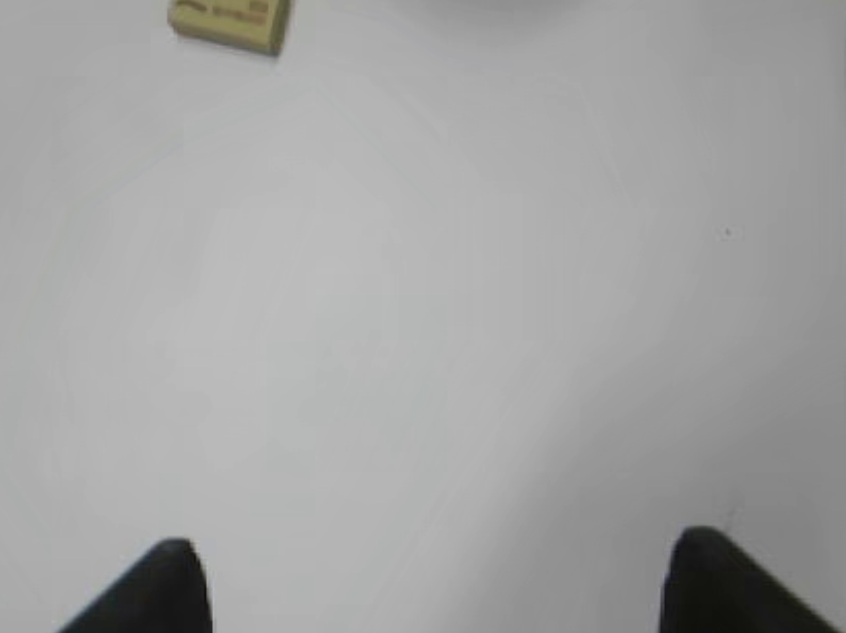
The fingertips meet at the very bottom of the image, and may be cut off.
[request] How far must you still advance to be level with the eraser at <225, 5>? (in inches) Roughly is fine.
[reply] Roughly 9 inches
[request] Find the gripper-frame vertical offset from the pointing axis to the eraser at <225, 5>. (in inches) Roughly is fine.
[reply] Up: 2 inches
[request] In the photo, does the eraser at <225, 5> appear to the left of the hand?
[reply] Yes
